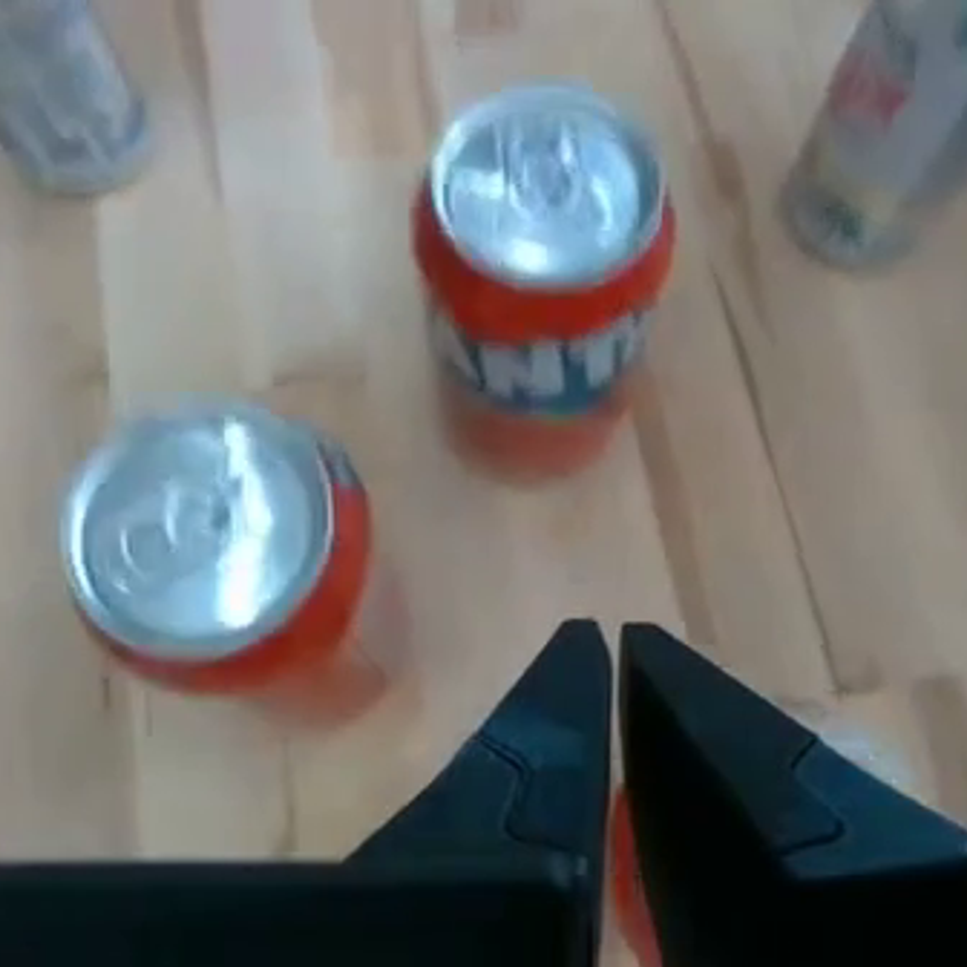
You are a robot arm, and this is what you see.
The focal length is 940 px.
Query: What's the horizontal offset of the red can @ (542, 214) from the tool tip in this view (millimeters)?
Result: left by 10 millimeters
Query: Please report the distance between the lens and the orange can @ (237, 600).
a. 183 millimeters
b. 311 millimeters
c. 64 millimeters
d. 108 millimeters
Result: a
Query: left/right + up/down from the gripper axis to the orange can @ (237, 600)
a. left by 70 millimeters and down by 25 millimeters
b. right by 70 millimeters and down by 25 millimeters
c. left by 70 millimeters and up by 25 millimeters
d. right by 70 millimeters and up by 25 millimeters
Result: a
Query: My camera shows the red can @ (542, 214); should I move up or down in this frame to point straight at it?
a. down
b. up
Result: b
